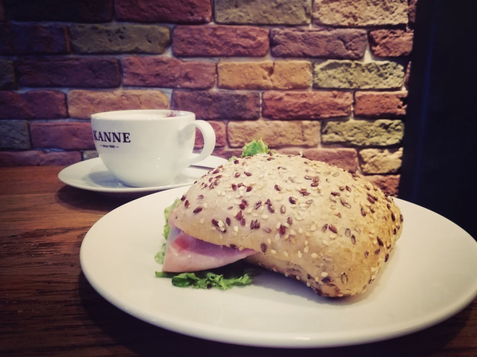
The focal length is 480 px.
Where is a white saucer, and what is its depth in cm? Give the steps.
Location: (114, 187)
Opposite edges: (61, 180), (226, 161)
Apparent span = √((226 − 61)² + (180 − 161)²) = 166 px
Actual span ≈ 15.0 cm
Distance = focal length × actual span / apparent span = 480 × 15.0 / 166 = 43.4 cm
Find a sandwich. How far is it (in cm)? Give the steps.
Location: (284, 223)
Opposite edges: (168, 214), (401, 231)
Apparent span = √((401 − 168)² + (231 − 214)²) = 234 px
Actual span ≈ 14.2 cm
Distance = focal length × actual span / apparent span = 480 × 14.2 / 234 = 29.1 cm
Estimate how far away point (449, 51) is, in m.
0.498
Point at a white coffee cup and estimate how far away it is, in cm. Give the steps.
Location: (149, 144)
Opposite edges: (95, 144), (214, 144)
Apparent span = 214 − 95 = 119 px
Actual span ≈ 10.2 cm
Distance = focal length × actual span / apparent span = 480 × 10.2 / 119 = 41.1 cm
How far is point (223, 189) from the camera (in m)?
0.311
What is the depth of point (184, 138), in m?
0.426
